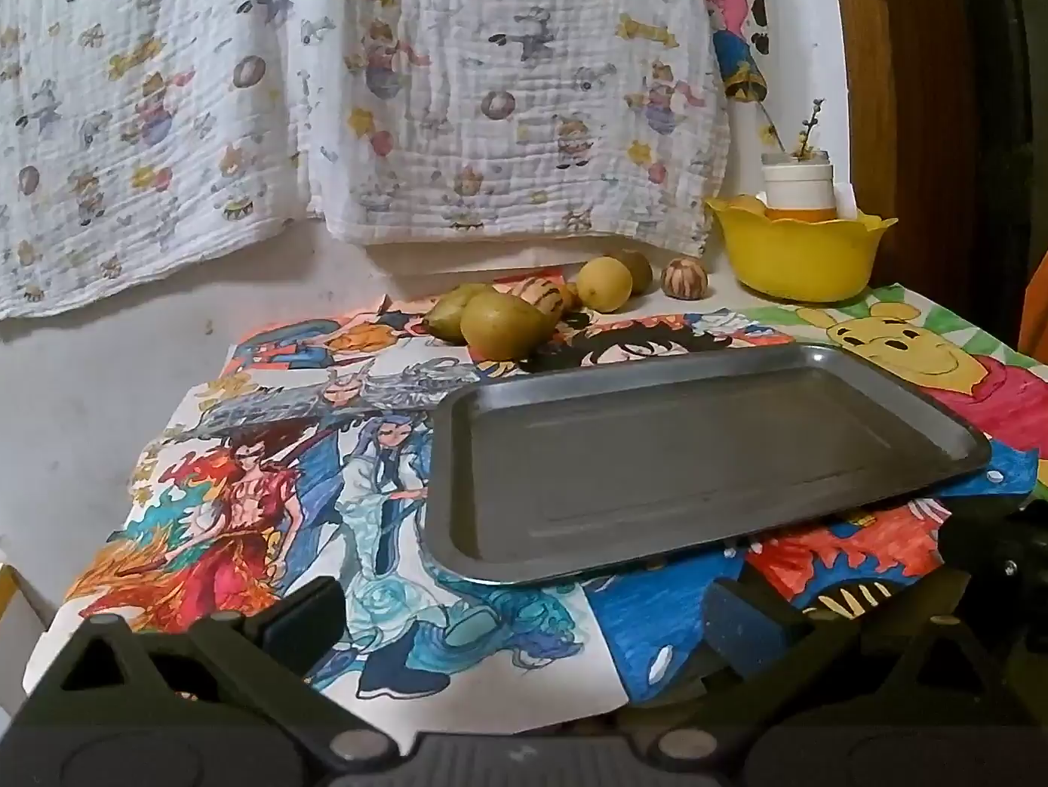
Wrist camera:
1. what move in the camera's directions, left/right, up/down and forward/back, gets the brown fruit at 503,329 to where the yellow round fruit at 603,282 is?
right 95 mm, then up 69 mm, then forward 95 mm
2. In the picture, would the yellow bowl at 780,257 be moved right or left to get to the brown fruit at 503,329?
left
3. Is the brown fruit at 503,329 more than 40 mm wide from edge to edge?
yes
